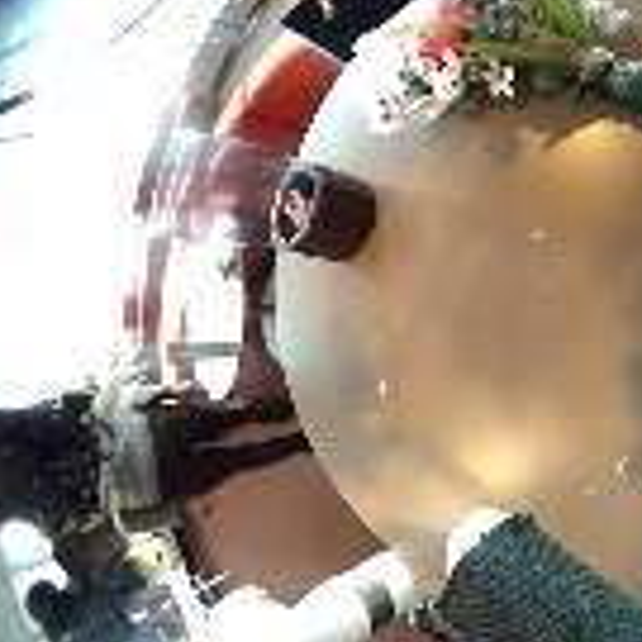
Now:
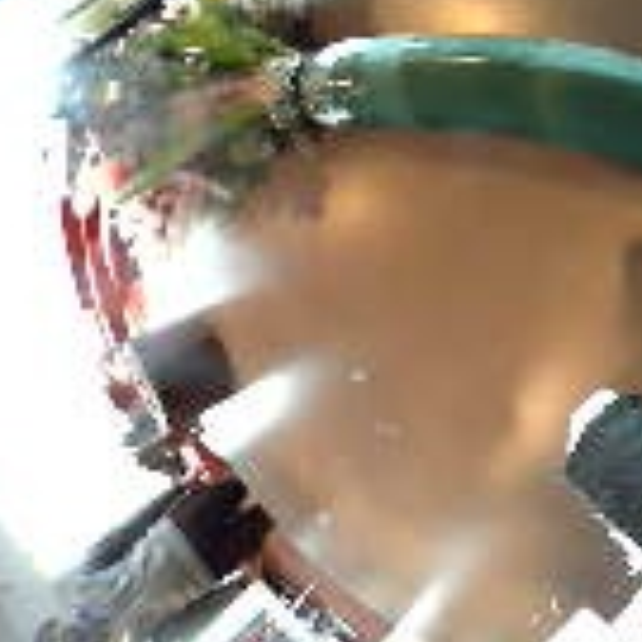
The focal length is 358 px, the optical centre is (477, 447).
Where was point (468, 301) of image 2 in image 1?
out of view
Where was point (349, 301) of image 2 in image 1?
[557, 190]
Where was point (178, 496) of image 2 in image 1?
[162, 400]
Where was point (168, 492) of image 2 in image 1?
[157, 391]
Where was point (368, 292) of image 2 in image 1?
[577, 187]
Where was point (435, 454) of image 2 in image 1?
[573, 304]
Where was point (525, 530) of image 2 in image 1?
[625, 376]
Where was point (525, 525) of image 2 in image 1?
[627, 371]
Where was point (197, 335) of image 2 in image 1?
[364, 193]
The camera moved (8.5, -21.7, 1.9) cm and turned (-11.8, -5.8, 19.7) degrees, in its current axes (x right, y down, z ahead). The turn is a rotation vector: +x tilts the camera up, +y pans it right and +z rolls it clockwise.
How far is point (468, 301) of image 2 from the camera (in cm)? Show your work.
In image 1: out of view, so can't triangulate
Estimated depth ≈ 16.6 cm
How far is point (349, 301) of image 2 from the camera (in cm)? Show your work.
In image 1: (557, 190)
Lens distortion: too large to triangulate
Estimated depth ≈ 20.6 cm
